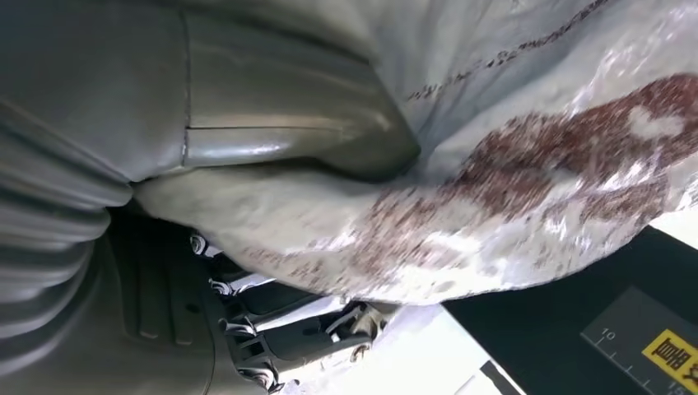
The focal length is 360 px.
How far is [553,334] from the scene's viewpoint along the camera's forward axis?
0.22m

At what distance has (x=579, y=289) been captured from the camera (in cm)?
22.4

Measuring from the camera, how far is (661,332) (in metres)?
0.20

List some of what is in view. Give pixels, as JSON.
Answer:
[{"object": "parcel", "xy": [526, 164]}]

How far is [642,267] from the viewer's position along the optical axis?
0.706ft

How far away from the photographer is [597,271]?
0.738 feet

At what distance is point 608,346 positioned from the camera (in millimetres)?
203

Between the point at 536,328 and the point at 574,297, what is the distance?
31 mm

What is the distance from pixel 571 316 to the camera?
219mm

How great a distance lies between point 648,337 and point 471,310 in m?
0.10

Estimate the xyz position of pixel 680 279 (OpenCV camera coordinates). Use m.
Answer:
(0.193, 0.045, 0.204)

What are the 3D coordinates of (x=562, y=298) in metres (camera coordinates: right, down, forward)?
(0.137, 0.061, 0.226)

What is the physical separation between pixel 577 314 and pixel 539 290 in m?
0.03

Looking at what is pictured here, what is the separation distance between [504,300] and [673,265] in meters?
0.10

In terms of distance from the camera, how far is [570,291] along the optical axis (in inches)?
8.89
